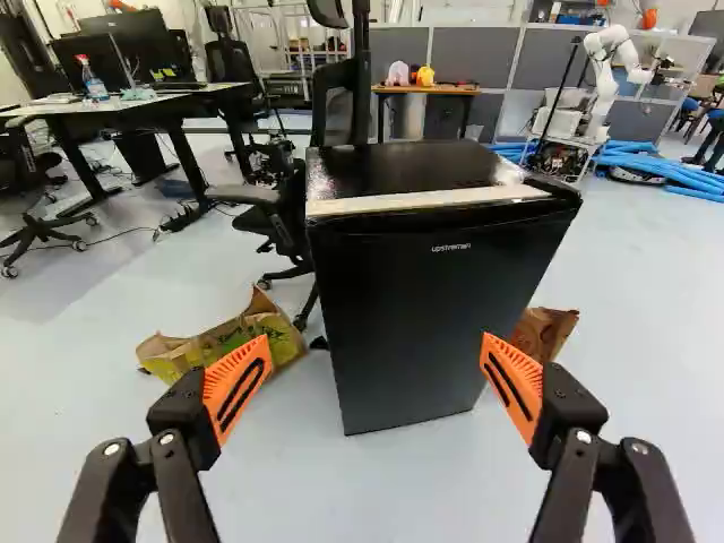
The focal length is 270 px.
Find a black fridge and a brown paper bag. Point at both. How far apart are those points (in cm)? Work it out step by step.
Black fridge: at (436, 236), depth: about 43.5 cm
Brown paper bag: at (166, 356), depth: about 84.2 cm
Offset in the image plane: about 81.3 cm
Depth offset = 84.2 - 43.5 = 40.7 cm
Distance = sqrt(offset in the image plane^2 + depth offset^2) = sqrt(81.3^2 + 40.7^2) = 90.9 cm
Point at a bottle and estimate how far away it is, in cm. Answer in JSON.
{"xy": [96, 89], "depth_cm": 146.0}
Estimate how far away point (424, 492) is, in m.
0.79
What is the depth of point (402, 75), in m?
2.34
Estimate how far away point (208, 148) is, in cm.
356.8
